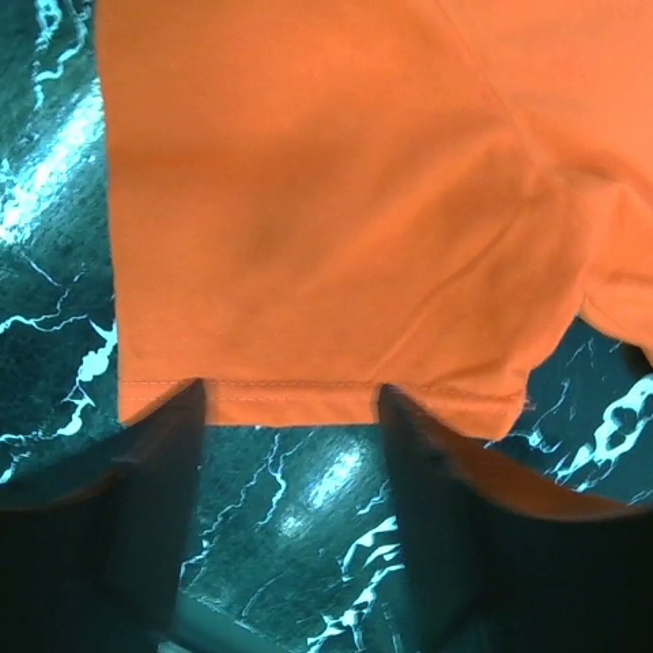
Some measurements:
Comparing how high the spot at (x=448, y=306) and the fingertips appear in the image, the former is higher.
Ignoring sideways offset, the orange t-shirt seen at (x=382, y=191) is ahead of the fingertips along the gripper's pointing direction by 2.8 inches.
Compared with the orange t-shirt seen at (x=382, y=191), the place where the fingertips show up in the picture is lower.
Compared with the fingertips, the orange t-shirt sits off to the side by 1.2 inches right.
